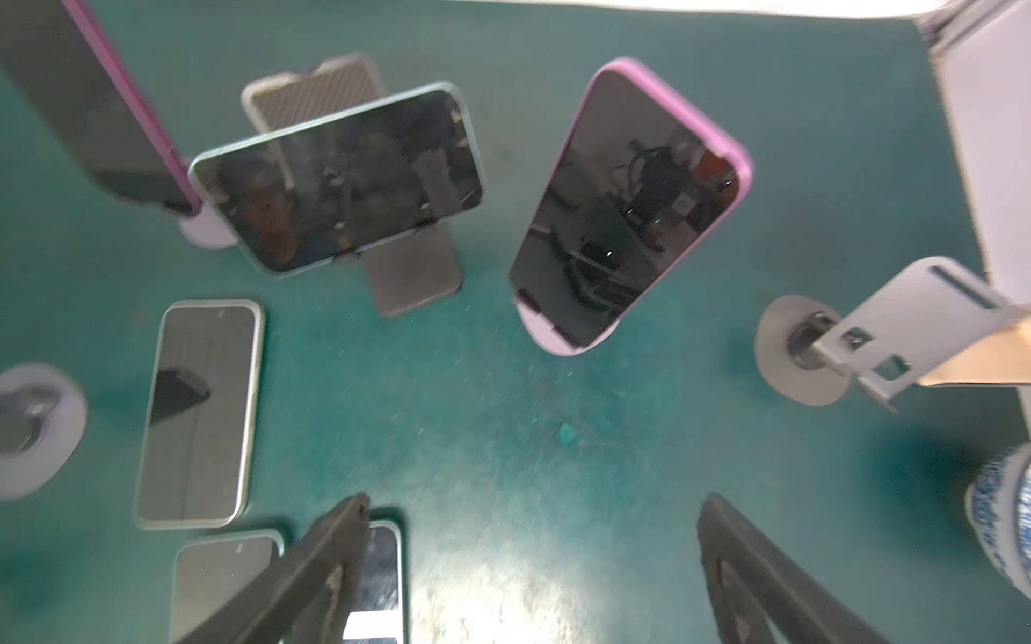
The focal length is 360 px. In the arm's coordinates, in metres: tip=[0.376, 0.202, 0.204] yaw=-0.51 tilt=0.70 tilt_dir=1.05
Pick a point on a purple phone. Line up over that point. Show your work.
Purple phone: at (624, 205)
Spot straight below the gripper: (527, 440)
Gap right in the image ≈ 0.043 m
Gap up in the image ≈ 0.106 m
Image right, in the arm's axes = (cos(yaw), sin(yaw)) = (cos(-0.51), sin(-0.51)) = (0.873, -0.488)
Image up, in the arm's axes = (-sin(yaw), cos(yaw)) = (0.488, 0.873)
Move = gap right · image right + gap up · image up = 0.043 · (0.873, -0.488) + 0.106 · (0.488, 0.873) = (0.089, 0.072) m
Target = tip + move = (0.376, 0.202) + (0.089, 0.072) = (0.465, 0.274) m
Length of the move = √(0.089² + 0.072²) = 0.114 m
Lined up already (within 0.02 m)? 0.114 ≥ 0.02, so no
